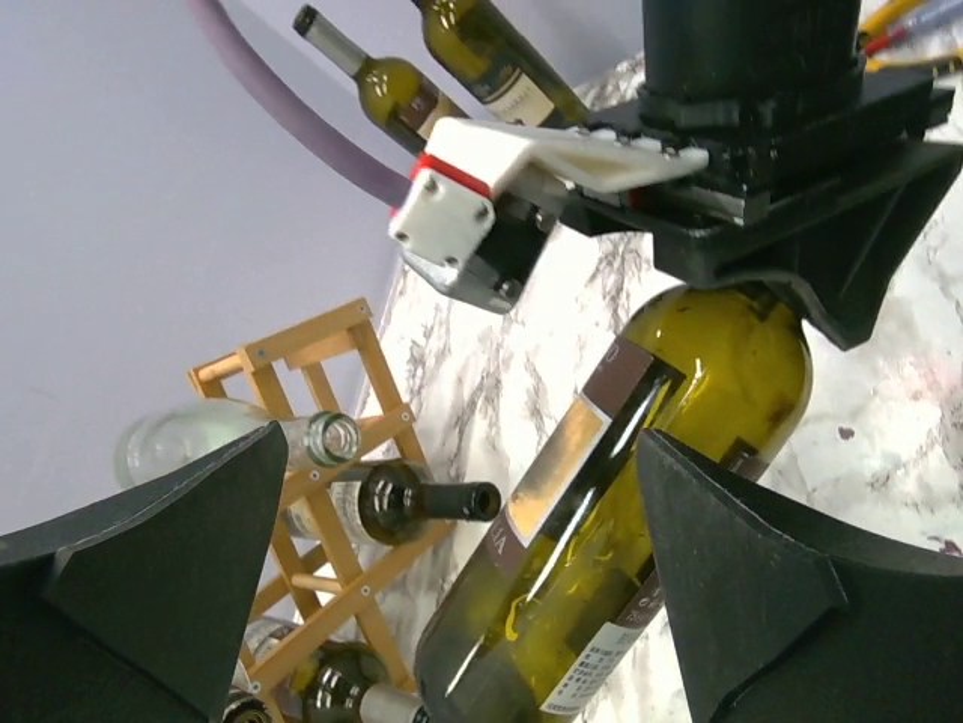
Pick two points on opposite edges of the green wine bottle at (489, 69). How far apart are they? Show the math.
Actual span ≈ 7.1 cm
Endpoints: (468, 89), (523, 38)
Apparent span = √((523 - 468)² + (89 - 38)²) = 75 px
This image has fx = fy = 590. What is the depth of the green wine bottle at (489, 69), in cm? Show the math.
Distance = focal length · actual span / apparent span = 590 · 7.1 / 75 = 55.9 cm
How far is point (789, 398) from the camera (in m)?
0.21
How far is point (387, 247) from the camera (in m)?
0.87
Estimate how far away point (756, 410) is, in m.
0.21
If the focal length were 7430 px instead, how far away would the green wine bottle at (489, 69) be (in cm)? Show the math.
Distance = focal length · actual span / apparent span = 7430 · 7.1 / 75 = 703.4 cm
